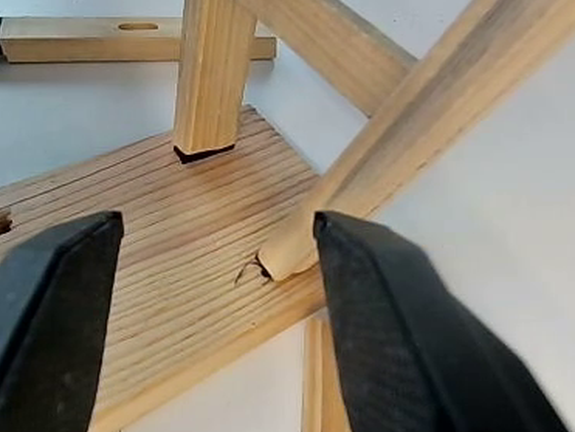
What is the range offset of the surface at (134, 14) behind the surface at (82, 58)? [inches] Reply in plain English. The depth of the surface at (134, 14) exceeds that of the surface at (82, 58) by 2.0 in.
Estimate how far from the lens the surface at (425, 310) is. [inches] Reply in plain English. The depth of the surface at (425, 310) is 2.7 in.
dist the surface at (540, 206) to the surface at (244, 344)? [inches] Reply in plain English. The estimated distance from the surface at (244, 344) to the surface at (540, 206) is 8.5 in.
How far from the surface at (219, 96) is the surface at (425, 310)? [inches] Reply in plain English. As the crow flies, the surface at (425, 310) to the surface at (219, 96) is 7.9 in.
